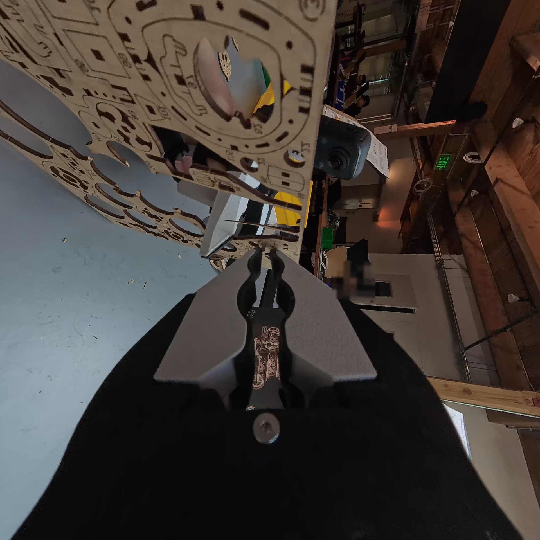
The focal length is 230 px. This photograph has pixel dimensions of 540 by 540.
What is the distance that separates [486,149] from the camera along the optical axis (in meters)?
3.878

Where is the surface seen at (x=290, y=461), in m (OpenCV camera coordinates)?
(0.004, 0.038, 0.045)

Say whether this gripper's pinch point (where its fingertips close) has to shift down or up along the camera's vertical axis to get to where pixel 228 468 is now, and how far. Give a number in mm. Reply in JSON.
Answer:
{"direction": "down", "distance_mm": 52}

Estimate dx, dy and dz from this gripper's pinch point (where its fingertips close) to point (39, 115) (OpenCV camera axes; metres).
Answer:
(-0.166, -0.099, 0.012)

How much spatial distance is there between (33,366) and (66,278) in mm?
66

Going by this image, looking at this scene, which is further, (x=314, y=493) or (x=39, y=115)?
(x=39, y=115)

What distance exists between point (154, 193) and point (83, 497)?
0.914 ft

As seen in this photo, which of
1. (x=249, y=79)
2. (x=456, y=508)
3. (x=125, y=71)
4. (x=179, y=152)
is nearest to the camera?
(x=456, y=508)

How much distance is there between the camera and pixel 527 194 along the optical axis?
3234 mm

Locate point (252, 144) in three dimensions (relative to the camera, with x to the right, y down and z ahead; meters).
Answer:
(-0.006, -0.043, 0.078)

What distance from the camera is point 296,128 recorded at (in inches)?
2.63

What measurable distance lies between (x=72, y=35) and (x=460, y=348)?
5129mm

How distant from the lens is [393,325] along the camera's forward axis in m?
4.539

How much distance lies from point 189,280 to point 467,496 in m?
0.331

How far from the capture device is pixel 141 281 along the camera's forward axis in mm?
254

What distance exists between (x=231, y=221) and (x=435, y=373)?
16.766 ft

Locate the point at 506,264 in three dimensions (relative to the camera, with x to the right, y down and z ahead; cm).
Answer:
(379.2, -9.2, 363.4)

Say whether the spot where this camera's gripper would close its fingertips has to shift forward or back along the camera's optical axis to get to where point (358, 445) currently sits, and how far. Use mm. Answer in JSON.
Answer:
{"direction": "back", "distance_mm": 106}

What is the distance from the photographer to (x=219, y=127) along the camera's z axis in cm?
7.5

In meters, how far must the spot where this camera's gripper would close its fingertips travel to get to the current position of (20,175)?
0.178

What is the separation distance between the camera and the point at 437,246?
480.0 cm

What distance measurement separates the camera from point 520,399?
6.921 feet

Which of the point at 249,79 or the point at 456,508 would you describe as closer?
the point at 456,508

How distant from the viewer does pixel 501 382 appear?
329.9 cm

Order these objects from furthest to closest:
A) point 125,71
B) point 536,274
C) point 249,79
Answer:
point 536,274 → point 249,79 → point 125,71

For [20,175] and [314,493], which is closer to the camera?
[314,493]
